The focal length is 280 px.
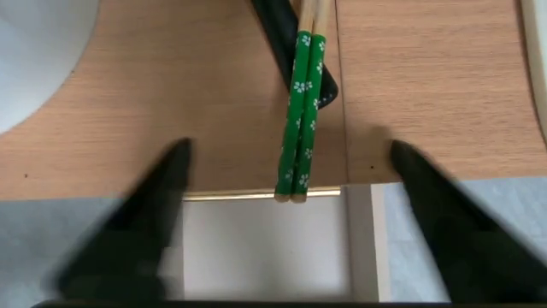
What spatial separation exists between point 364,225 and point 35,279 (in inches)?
38.60

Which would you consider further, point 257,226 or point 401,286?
point 401,286

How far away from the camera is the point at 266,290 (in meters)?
0.52

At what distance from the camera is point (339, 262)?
52.3cm

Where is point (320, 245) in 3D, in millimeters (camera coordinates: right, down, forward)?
(92, 174, 525)

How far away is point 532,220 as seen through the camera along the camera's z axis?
81.9 centimetres

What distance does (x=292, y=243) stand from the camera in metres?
0.53

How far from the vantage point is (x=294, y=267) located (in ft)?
1.72

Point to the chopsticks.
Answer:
[302,94]

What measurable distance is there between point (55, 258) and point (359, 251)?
2.949ft

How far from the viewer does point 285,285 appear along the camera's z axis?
52.3 centimetres

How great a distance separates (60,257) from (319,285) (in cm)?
80.2

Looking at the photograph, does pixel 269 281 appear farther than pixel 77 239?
No

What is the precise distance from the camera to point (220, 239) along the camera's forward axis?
52.9 centimetres

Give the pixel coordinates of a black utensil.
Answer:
(286, 43)

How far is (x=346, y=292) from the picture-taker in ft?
1.70

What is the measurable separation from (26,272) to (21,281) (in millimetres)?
27

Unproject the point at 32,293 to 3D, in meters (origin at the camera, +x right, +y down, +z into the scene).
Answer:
(-0.719, 0.420, 0.836)
